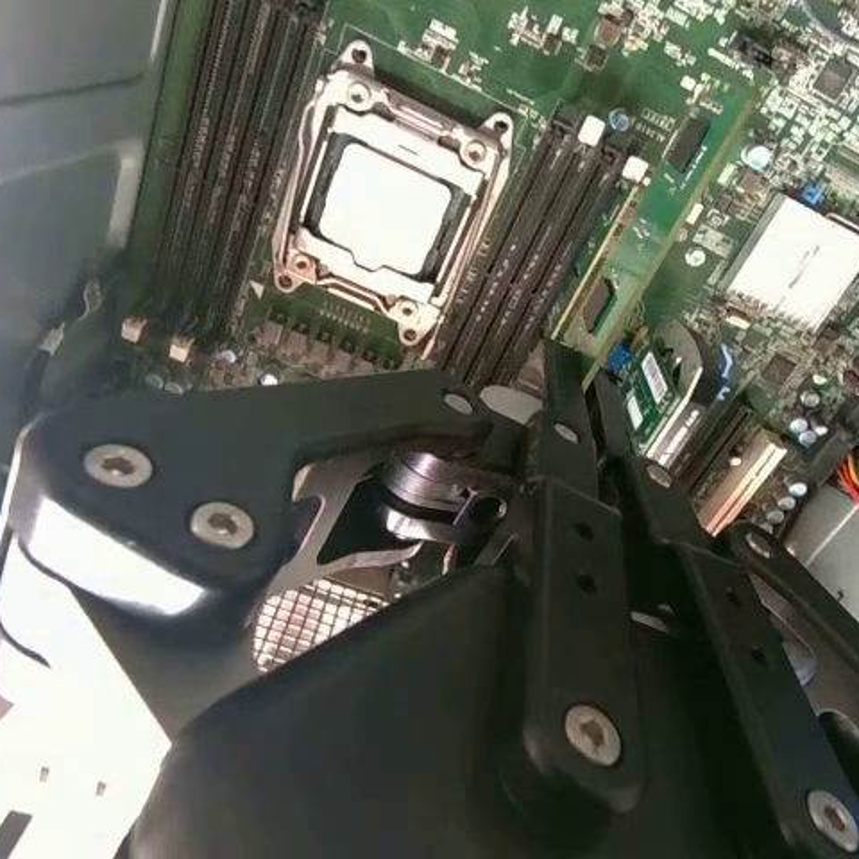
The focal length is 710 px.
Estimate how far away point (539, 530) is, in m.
0.092
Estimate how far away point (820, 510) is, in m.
0.338
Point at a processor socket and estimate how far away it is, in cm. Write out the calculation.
Location: (392, 192)
Opposite edges: (340, 296), (424, 106)
Apparent size = sqrt((424 - 340)**2 + (296 - 106)**2) = 208 px
Physical size ~ 8.2 cm
Depth = focal length * physical size / apparent size = 710 * 8.2 / 208 = 28.0 cm
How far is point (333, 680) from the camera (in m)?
0.067
